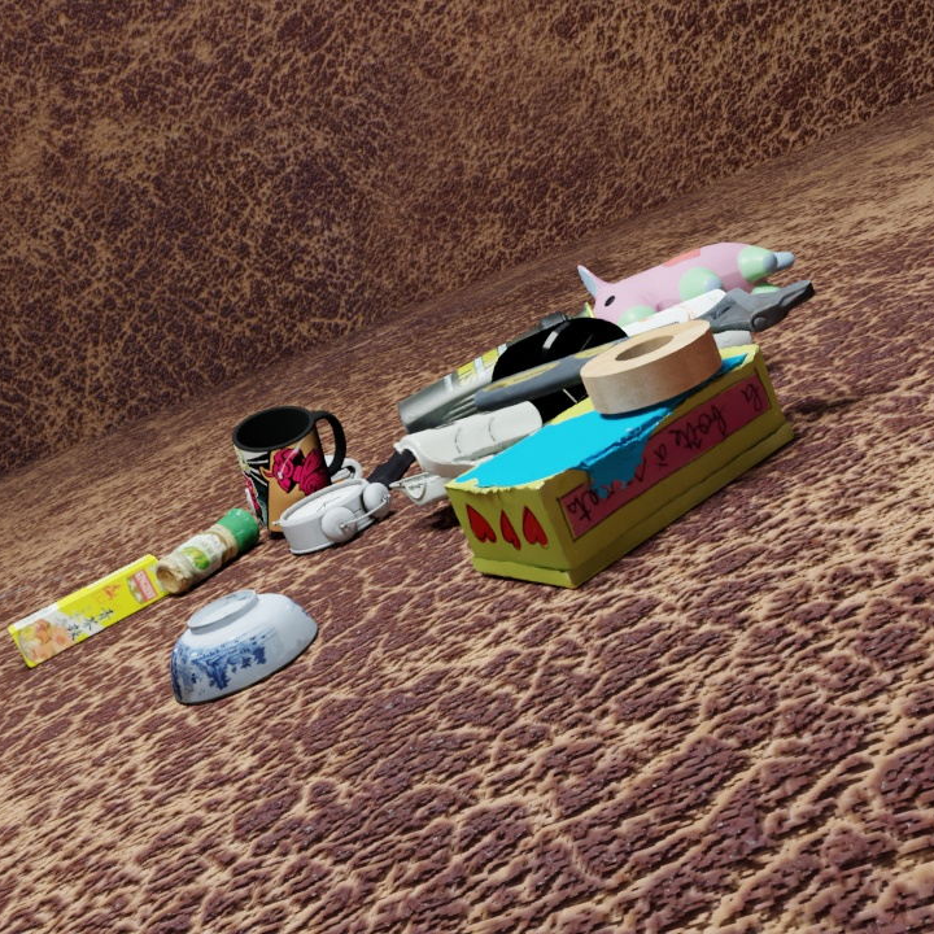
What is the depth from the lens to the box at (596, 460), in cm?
82.7
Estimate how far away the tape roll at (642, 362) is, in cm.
81.6
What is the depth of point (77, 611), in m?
1.119
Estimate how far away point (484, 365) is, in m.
1.164
